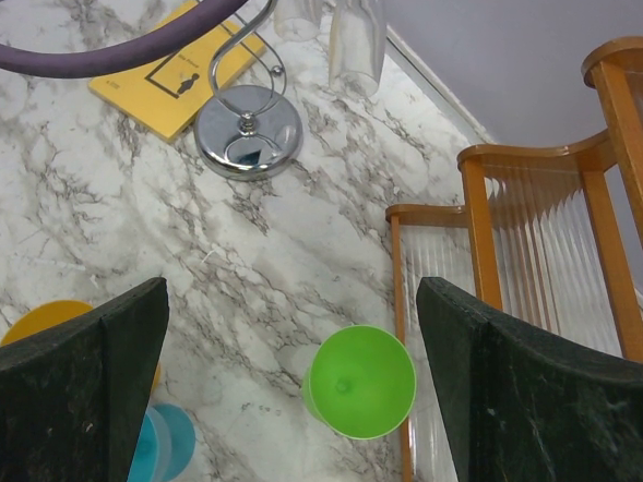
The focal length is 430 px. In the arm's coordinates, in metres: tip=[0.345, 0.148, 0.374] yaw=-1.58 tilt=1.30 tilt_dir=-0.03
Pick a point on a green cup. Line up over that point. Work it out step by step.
Green cup: at (360, 381)
Going straight down, the gripper lands at: (274, 380)
Offset right in the picture ~ 0.079 m
Offset up in the picture ~ -0.008 m
Picture right, in the arm's axes = (cos(yaw), sin(yaw)) = (cos(-1.58), sin(-1.58)) = (-0.009, -1.000)
Picture up, in the arm's axes = (-sin(yaw), cos(yaw)) = (1.000, -0.009)
Move = offset right * picture right + offset up * picture up = 0.079 * (-0.009, -1.000) + (-0.008) * (1.000, -0.009) = (-0.009, -0.079) m
New position = tip + move = (0.345, 0.148) + (-0.009, -0.079) = (0.336, 0.069) m
Length of the move = sqrt((-0.009)**2 + (-0.079)**2) = 0.080 m
Lined up before moving (within 0.02 m)? 0.080 >= 0.02, so no
